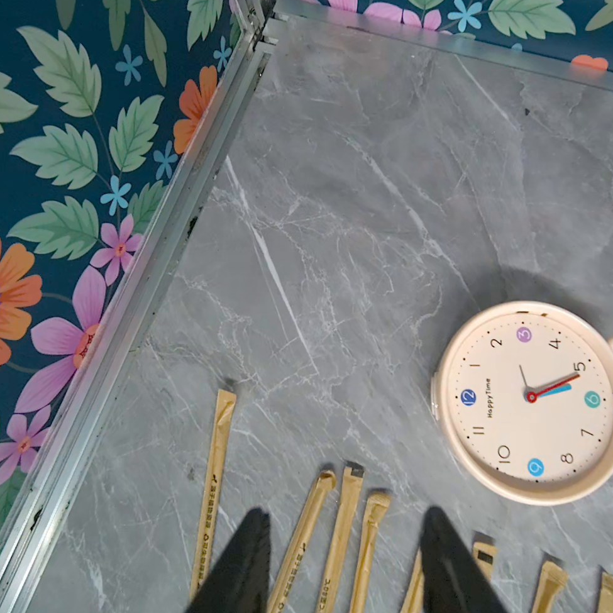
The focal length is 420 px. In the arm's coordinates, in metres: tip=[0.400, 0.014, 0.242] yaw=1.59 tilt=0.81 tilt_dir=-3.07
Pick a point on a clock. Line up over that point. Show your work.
Clock: at (531, 390)
Going straight down, the gripper lands at: (367, 471)
Gap right in the image ≈ 0.113 m
Gap up in the image ≈ 0.050 m
Image right, in the arm's axes = (cos(yaw), sin(yaw)) = (cos(1.59), sin(1.59)) = (-0.019, 1.000)
Image up, in the arm's axes = (-sin(yaw), cos(yaw)) = (-1.000, -0.019)
Move = gap right × image right + gap up × image up = 0.113 × (-0.019, 1.000) + 0.050 × (-1.000, -0.019) = (-0.052, 0.112) m
Goal = tip + move = (0.400, 0.014) + (-0.052, 0.112) = (0.348, 0.126) m
Length of the move = √((-0.052)² + 0.112²) = 0.123 m
Lined up to begin with (within 0.02 m)? 0.123 ≥ 0.02, so no
